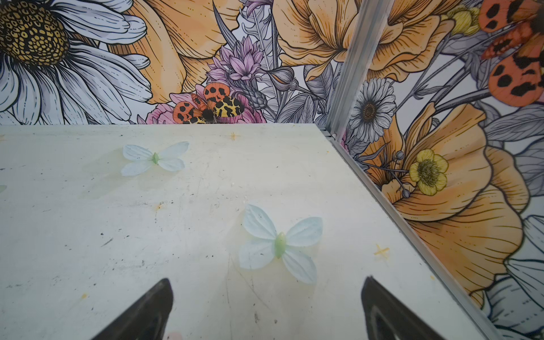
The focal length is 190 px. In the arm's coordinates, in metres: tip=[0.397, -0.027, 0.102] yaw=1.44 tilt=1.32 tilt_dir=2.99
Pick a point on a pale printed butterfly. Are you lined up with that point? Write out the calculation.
Pale printed butterfly: at (278, 244)
Spot straight below the gripper: (254, 338)
Error right in the picture ≈ 0.025 m
Error up in the picture ≈ 0.082 m
Picture right, in the arm's axes = (cos(yaw), sin(yaw)) = (cos(1.44), sin(1.44)) = (0.130, 0.991)
Picture up, in the arm's axes = (-sin(yaw), cos(yaw)) = (-0.991, 0.130)
Move = error right × picture right + error up × picture up = 0.025 × (0.130, 0.991) + 0.082 × (-0.991, 0.130) = (-0.078, 0.035) m
Goal = tip + move = (0.397, -0.027) + (-0.078, 0.035) = (0.319, 0.008) m
Length of the move = √((-0.078)² + 0.035²) = 0.085 m
Lined up (within 0.02 m)? 0.085 ≥ 0.02, so no
